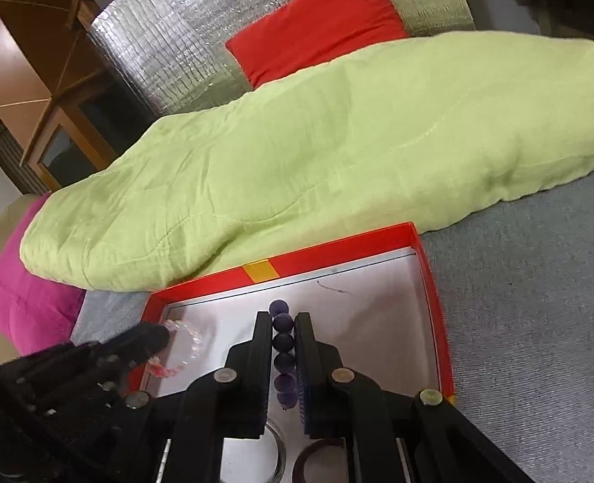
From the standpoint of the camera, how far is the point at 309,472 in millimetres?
122

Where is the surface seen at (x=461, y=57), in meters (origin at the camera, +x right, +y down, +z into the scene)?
(0.141, -0.153, 0.174)

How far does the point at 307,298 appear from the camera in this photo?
214mm

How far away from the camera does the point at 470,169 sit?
164 millimetres

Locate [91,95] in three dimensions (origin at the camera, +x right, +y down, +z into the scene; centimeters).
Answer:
(-64.8, -47.4, 65.2)

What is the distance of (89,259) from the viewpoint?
296 millimetres

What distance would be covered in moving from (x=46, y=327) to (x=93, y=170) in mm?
579

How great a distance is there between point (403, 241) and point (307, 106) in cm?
15.9

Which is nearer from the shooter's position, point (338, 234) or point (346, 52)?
point (338, 234)

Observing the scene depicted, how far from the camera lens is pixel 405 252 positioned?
0.637 ft

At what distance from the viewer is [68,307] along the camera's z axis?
41.4cm

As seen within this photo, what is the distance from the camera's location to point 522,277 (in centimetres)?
14.5

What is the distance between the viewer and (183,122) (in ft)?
1.679

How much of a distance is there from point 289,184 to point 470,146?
0.149 m

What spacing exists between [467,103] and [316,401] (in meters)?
0.212

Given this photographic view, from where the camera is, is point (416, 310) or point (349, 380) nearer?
point (349, 380)

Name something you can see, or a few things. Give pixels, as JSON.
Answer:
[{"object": "purple bead bracelet", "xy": [284, 343]}, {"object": "clear glass bangle", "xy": [269, 466]}]

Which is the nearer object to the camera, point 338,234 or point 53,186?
point 338,234
